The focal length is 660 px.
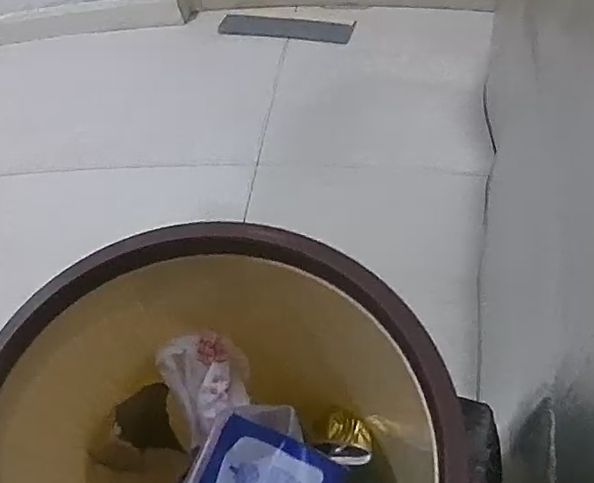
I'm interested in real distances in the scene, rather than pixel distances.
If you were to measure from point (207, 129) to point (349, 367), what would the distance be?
0.766 metres

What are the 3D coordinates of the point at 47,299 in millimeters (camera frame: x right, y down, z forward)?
(-127, 26, 321)

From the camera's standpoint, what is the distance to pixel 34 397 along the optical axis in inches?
12.94

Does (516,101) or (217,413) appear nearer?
(217,413)

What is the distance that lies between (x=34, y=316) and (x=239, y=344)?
123 millimetres

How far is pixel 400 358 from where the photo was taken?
0.290 meters

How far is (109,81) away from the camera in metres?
1.179

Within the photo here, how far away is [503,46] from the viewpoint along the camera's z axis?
83.3 cm

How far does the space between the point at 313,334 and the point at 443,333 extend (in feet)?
1.587

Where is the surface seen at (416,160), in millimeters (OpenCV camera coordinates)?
(173, -122, 965)

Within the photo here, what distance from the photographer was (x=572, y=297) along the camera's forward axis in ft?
1.178

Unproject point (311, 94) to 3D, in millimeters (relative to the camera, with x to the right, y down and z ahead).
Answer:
(22, -242, 1073)

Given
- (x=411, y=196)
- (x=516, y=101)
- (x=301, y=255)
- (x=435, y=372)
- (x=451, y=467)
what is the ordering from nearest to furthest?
1. (x=451, y=467)
2. (x=435, y=372)
3. (x=301, y=255)
4. (x=516, y=101)
5. (x=411, y=196)

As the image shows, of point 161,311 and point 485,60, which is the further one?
point 485,60

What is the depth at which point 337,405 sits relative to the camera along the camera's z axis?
1.372 feet

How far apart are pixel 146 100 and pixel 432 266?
1.920ft

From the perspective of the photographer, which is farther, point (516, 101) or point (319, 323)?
point (516, 101)

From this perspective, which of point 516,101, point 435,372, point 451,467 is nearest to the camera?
point 451,467

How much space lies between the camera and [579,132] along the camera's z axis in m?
0.373

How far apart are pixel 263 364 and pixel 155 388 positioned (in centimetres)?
6.8

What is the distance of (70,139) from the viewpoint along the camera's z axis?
3.646 feet

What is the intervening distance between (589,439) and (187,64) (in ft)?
3.377

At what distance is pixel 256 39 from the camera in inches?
46.21
